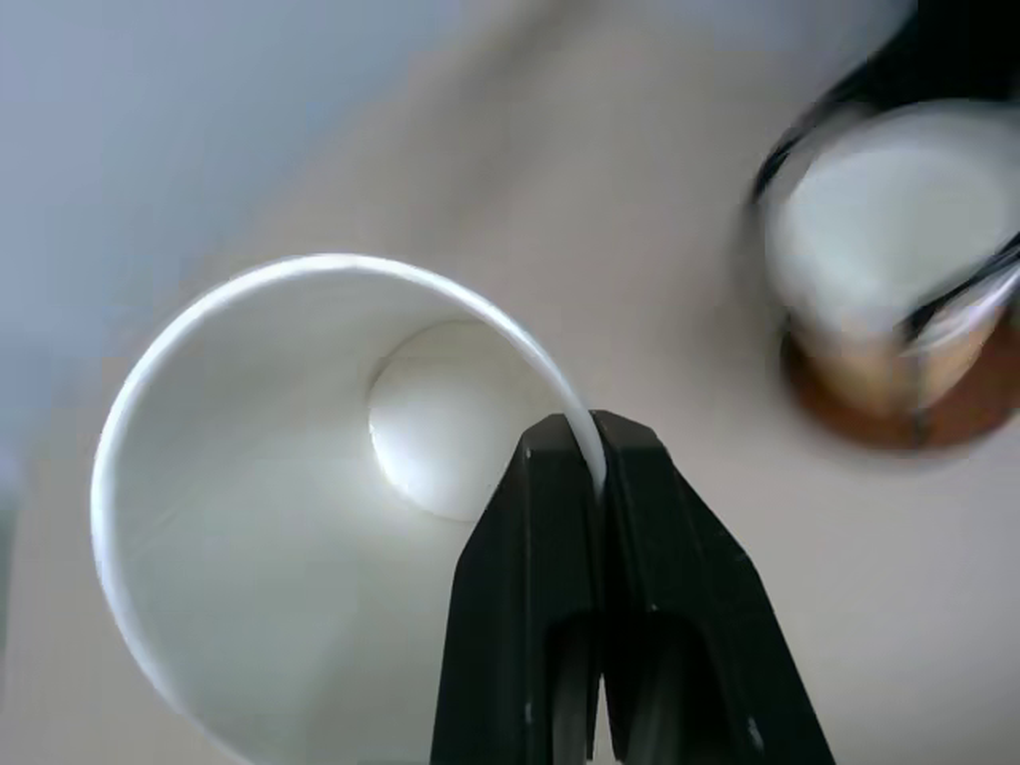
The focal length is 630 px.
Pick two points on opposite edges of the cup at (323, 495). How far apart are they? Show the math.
Real span ≈ 6.0 cm
Edges: (184, 713), (457, 286)
Apparent span = √((457 - 184)² + (713 - 286)²) = 507 px
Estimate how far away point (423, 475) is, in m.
0.15
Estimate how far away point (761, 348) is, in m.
0.33
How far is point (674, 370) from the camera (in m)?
0.35
